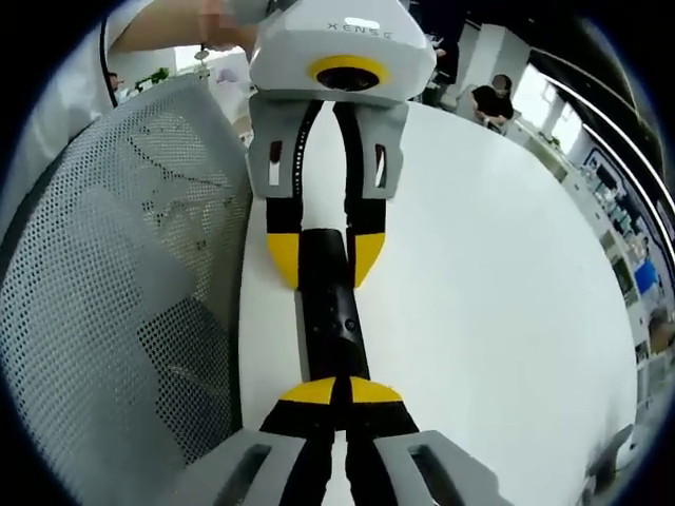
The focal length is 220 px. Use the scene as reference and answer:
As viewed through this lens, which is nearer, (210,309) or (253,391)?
(253,391)

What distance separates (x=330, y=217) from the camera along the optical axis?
0.211 m

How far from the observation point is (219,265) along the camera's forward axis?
7.00 inches

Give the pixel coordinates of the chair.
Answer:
(117, 274)

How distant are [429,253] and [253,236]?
0.166 m

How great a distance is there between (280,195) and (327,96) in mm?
64

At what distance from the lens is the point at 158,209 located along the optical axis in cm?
12.1

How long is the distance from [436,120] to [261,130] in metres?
0.598

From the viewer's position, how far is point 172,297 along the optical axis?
0.127 meters

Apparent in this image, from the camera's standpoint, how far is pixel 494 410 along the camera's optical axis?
0.125 m

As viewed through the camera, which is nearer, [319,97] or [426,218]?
[319,97]

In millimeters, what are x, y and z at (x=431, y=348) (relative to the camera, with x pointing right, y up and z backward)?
(71, -60, -153)

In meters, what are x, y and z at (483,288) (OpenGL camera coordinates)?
(0.145, -0.019, -0.189)

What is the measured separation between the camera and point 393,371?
142mm

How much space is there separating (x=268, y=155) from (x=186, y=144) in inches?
4.41

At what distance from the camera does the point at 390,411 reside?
0.224 ft

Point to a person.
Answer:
(492, 99)

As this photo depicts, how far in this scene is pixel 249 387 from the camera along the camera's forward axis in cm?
12.4

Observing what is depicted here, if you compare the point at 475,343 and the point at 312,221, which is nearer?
the point at 475,343
